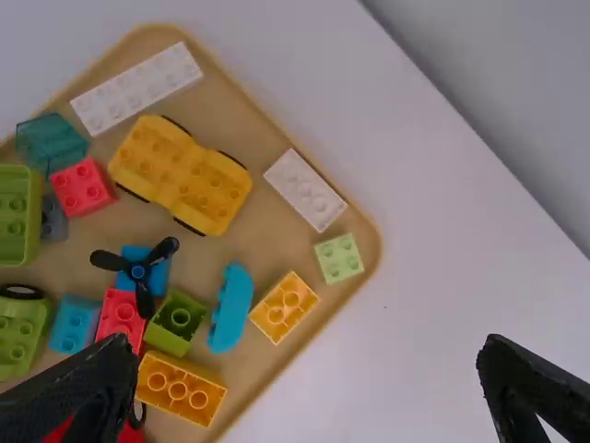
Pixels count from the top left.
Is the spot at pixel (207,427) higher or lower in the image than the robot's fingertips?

lower

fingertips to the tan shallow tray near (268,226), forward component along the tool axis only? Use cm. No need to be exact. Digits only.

19

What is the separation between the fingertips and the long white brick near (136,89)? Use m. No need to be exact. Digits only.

0.26

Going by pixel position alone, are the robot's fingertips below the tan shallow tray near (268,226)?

yes

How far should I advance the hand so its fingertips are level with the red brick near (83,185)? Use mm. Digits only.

172

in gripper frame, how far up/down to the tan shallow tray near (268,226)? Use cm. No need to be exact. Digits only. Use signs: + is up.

-6

